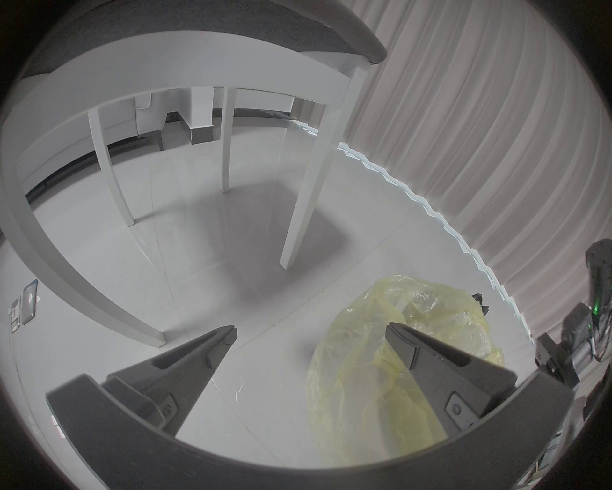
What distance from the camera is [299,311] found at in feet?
1.170

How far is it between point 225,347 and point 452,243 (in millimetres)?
1283

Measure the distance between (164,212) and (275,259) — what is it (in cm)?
38.6

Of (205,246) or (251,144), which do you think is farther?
(251,144)

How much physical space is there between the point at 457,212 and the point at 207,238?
148.2 centimetres

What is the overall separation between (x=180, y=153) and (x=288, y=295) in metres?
0.882

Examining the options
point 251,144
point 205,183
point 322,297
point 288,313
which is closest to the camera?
point 288,313

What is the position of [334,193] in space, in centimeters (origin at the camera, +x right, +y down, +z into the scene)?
(12.8, -24.6, 74.6)

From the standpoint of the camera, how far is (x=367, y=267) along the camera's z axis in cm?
50.3

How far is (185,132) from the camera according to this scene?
2.726 ft

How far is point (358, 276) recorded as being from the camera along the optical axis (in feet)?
1.537

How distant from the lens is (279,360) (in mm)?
280

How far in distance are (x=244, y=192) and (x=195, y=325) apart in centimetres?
46.6

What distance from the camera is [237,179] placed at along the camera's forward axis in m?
0.612

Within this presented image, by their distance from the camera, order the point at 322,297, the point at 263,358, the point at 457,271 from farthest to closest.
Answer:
the point at 457,271 > the point at 322,297 > the point at 263,358

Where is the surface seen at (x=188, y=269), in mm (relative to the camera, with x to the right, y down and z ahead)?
(-279, 53, 337)

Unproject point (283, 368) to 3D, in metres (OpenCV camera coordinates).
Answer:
(-0.044, 0.234, 0.273)

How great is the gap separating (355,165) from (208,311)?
4.248 feet

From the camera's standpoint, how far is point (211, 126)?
0.739 m

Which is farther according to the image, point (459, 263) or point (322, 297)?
point (459, 263)

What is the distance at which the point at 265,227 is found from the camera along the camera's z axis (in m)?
0.491

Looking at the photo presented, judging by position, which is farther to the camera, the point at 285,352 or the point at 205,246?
the point at 205,246

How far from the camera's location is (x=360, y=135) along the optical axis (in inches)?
48.86
